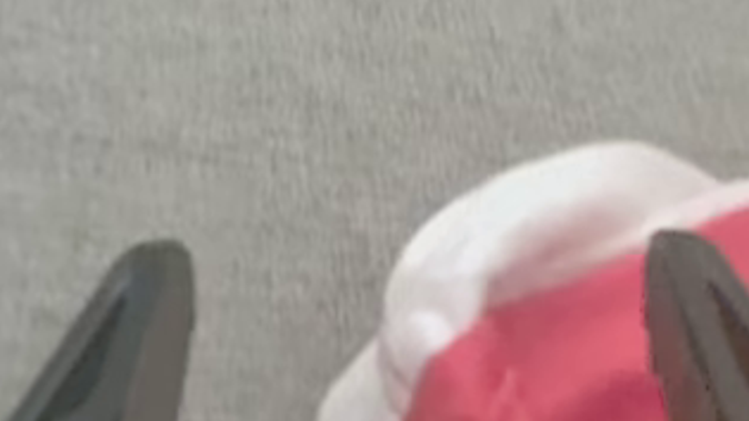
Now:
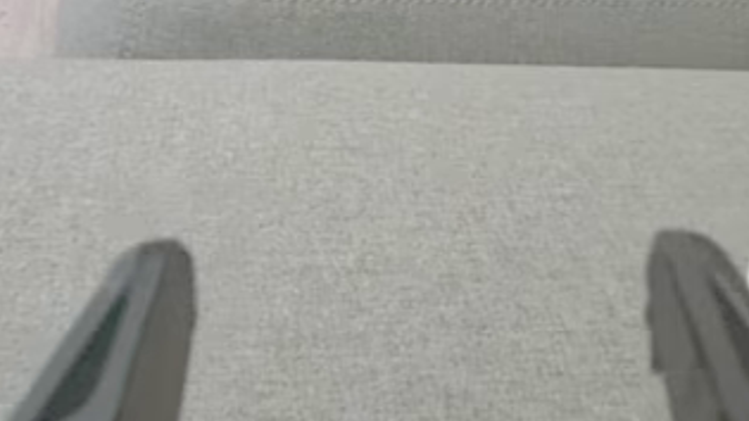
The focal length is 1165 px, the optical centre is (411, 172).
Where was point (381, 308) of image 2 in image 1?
out of view
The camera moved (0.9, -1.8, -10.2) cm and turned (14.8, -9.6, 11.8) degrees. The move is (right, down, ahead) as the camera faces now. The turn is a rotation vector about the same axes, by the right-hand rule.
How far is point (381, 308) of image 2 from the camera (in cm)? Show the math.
Same point in image 1: out of view, so can't triangulate
Estimated depth: about 30.4 cm
